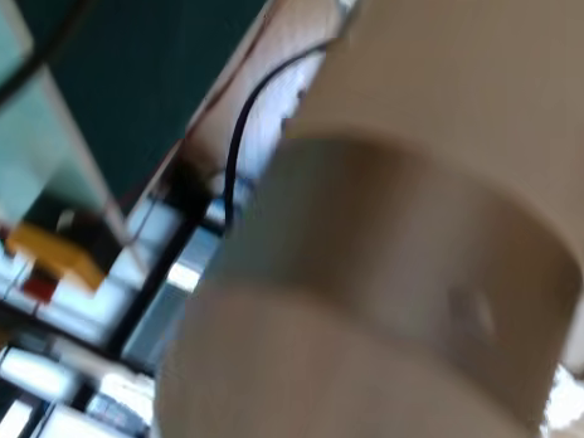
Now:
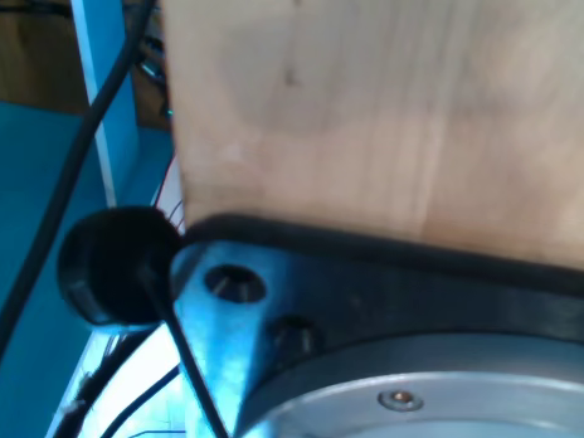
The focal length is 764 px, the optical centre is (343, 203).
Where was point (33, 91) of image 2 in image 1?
out of view
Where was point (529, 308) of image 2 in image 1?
out of view
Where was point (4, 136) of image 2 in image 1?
out of view
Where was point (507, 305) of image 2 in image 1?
out of view
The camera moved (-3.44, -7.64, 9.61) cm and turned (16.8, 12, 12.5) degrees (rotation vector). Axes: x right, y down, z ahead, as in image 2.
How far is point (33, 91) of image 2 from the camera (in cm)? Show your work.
In image 1: out of view, so can't triangulate
Estimated depth: about 117.0 cm
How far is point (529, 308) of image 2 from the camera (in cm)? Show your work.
In image 1: out of view, so can't triangulate
Estimated depth: about 13.8 cm
